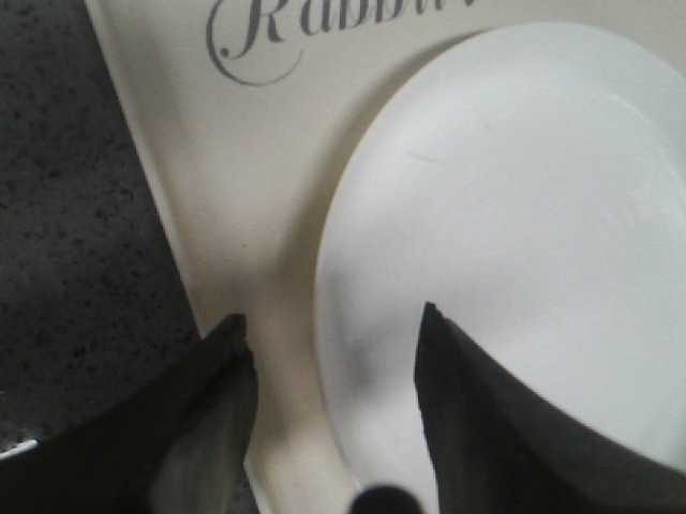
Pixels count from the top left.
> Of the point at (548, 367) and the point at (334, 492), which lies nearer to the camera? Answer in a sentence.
Between the point at (548, 367) and the point at (334, 492), the one closer to the camera is the point at (334, 492).
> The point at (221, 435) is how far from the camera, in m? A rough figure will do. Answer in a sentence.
Relative to the camera, the point at (221, 435) sits at a depth of 0.09 m.
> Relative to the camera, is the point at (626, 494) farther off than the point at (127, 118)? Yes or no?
No.
